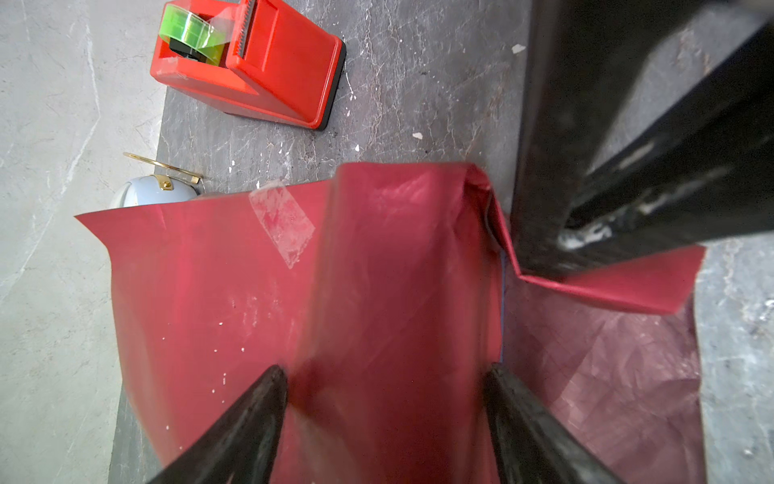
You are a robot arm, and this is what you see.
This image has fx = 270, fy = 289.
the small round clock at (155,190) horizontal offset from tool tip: left by 22.1 cm
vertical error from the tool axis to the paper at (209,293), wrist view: up by 1.0 cm
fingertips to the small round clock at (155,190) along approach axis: 19.0 cm
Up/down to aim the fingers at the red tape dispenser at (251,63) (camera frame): up
